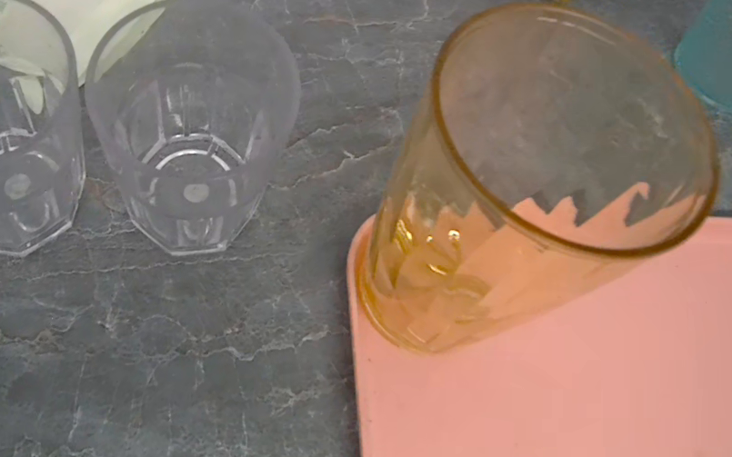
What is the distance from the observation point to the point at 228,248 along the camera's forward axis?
29.9cm

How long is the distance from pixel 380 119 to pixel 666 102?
168 millimetres

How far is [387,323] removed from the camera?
0.283m

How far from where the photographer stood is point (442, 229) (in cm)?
19.8

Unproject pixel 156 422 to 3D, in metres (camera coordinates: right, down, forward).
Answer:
(-0.091, 0.078, 0.259)

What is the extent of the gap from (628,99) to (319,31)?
203 mm

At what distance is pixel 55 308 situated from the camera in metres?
0.264

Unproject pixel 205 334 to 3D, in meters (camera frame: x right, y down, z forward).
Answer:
(-0.075, 0.046, 0.279)

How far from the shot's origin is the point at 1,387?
24.6 centimetres

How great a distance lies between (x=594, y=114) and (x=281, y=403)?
166 mm

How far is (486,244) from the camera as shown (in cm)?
18.8

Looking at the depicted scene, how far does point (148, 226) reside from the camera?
0.906 ft

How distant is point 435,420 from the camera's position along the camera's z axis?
289 mm

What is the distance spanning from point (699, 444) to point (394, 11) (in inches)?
10.30

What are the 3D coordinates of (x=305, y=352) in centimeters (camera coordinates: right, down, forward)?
(-3.0, 5.3, 28.8)

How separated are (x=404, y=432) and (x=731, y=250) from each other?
20.7cm

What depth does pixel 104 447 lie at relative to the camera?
9.80 inches

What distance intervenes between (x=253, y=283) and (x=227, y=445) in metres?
0.068
